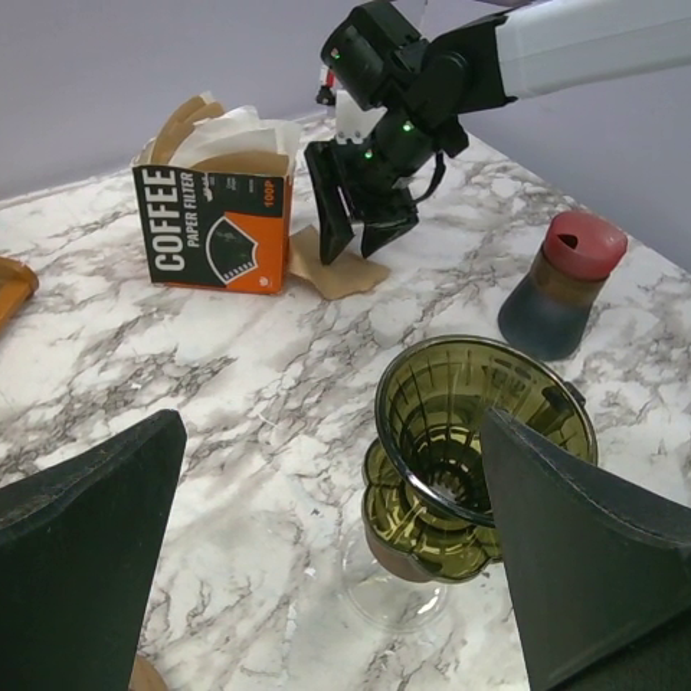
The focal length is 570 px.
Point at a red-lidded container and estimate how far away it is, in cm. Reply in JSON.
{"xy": [543, 317], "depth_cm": 55.3}
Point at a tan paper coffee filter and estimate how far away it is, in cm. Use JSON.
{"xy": [350, 274], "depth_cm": 62.6}
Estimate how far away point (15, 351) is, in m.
0.50
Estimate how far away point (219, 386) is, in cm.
50.8
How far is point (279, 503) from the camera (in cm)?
44.4
